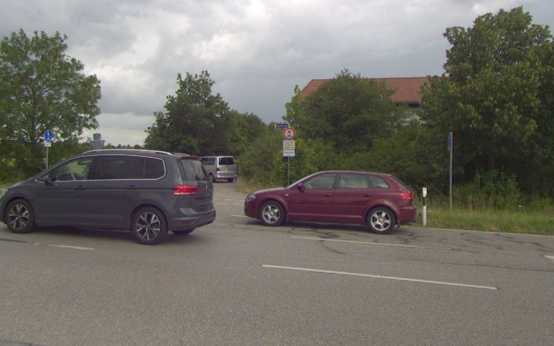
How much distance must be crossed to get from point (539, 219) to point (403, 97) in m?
24.8

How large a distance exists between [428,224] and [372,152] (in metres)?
15.7

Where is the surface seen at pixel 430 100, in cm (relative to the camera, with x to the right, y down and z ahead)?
(648, -302, 2091)

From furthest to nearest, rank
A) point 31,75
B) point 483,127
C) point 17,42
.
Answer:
1. point 17,42
2. point 31,75
3. point 483,127

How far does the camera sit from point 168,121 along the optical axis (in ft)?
134

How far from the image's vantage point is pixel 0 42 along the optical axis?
25.5m

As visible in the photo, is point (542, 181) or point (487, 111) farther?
point (542, 181)

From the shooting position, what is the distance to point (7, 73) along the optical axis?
2478 cm

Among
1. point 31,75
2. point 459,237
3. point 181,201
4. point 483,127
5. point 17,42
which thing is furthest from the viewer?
point 17,42

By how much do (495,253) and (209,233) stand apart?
5237 millimetres

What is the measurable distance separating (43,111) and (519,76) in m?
22.3

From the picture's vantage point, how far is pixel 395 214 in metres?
11.2

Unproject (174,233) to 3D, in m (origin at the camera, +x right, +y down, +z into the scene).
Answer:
(-2.08, 1.17, 9.42)

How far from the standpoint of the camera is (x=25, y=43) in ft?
80.9

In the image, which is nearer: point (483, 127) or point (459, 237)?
point (459, 237)

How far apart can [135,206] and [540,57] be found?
18.5 metres

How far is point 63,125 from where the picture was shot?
24.8m

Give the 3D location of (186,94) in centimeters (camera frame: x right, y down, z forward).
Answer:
(-761, -632, 3901)

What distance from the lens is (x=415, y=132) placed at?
81.5 ft

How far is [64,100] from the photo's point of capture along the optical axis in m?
24.7

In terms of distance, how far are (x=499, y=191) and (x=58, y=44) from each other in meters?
24.1

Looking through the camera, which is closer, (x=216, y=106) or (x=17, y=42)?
(x=17, y=42)

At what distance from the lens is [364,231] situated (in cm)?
1088
